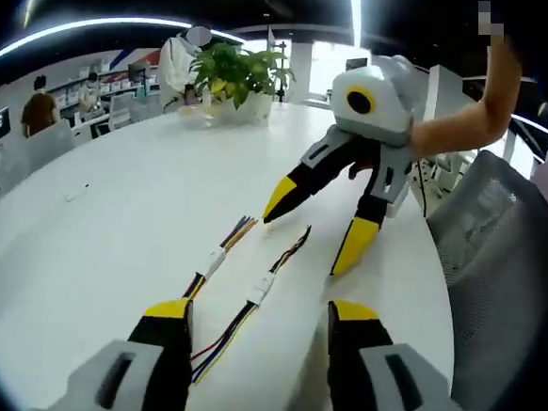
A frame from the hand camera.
Q1. If you measured from the camera, would the potted plant seen at (233, 71) or the spot at (389, 188) be closer?
A1. The spot at (389, 188)

Q2. So how far away from us is the spot at (147, 298) in this picture in mm?
A2. About 129mm

Q3. the depth at the spot at (196, 318) in mm?
A3. About 125mm

Q4. What's the distance from my viewpoint to the spot at (171, 67) in mm?
A4. About 965mm

Q5. Depth comparison between the spot at (296, 148) and the spot at (133, 90): which is farther?
A5. The spot at (133, 90)

Q6. 400mm — is the spot at (220, 224) closer than that to the camera?
A6. Yes

